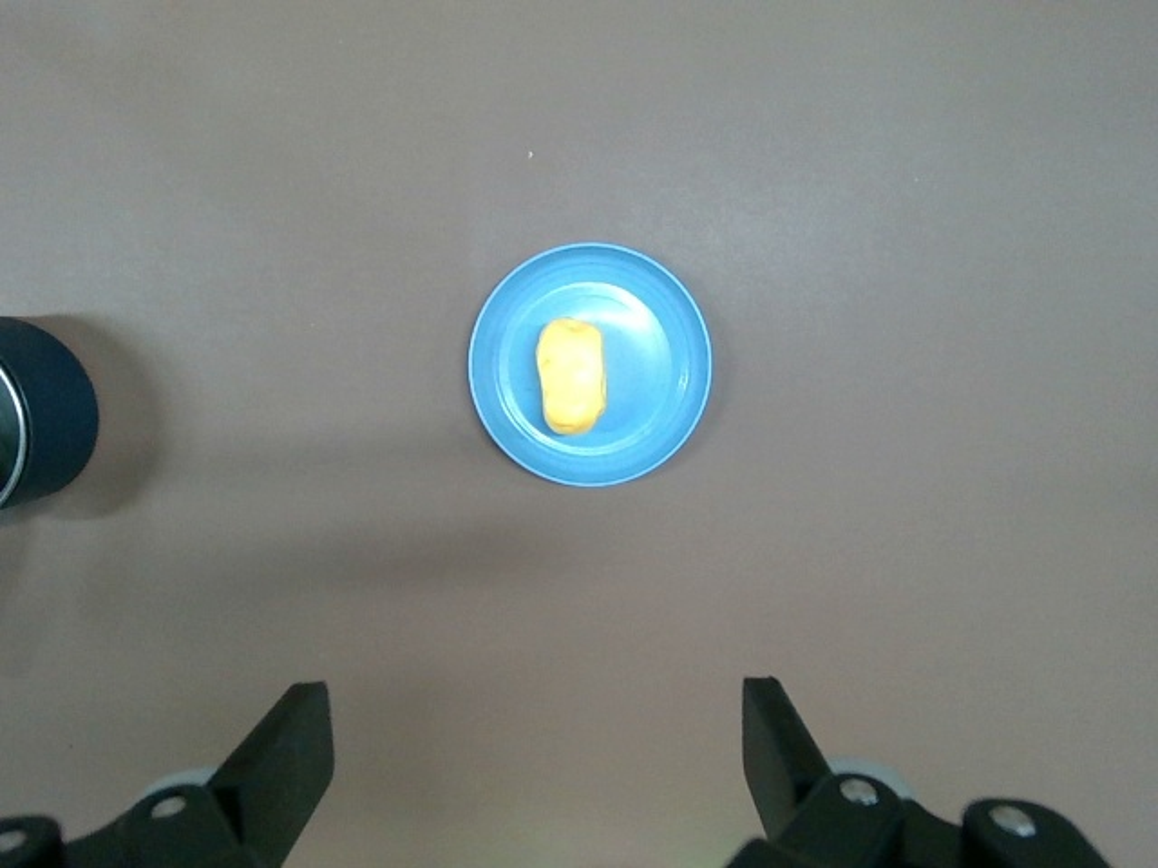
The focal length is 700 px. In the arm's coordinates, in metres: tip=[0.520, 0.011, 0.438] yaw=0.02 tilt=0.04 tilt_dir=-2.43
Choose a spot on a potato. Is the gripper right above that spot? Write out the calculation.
Potato: pixel (570, 377)
Going straight down, the gripper lands at: (582, 434)
Error right in the image ≈ -0.007 m
Error up in the image ≈ 0.051 m
Image right, in the arm's axes = (cos(yaw), sin(yaw)) = (cos(0.02), sin(0.02)) = (1.000, 0.020)
Image up, in the arm's axes = (-sin(yaw), cos(yaw)) = (-0.020, 1.000)
Move = error right · image right + error up · image up = -0.007 · (1.000, 0.020) + 0.051 · (-0.020, 1.000) = (-0.008, 0.051) m
Goal = tip + move = (0.520, 0.011) + (-0.008, 0.051) = (0.512, 0.062) m
Distance to move = √((-0.008)² + 0.051²) = 0.052 m
Lined up (within 0.02 m)? 0.052 ≥ 0.02, so no
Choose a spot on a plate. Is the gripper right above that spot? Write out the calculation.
Plate: pixel (659, 389)
Going straight down, the gripper lands at: (582, 434)
Error right in the image ≈ 0.065 m
Error up in the image ≈ 0.038 m
Image right, in the arm's axes = (cos(yaw), sin(yaw)) = (cos(0.02), sin(0.02)) = (1.000, 0.020)
Image up, in the arm's axes = (-sin(yaw), cos(yaw)) = (-0.020, 1.000)
Move = error right · image right + error up · image up = 0.065 · (1.000, 0.020) + 0.038 · (-0.020, 1.000) = (0.064, 0.039) m
Goal = tip + move = (0.520, 0.011) + (0.064, 0.039) = (0.584, 0.050) m
Distance to move = √(0.064² + 0.039²) = 0.075 m
Lined up (within 0.02 m)? 0.075 ≥ 0.02, so no
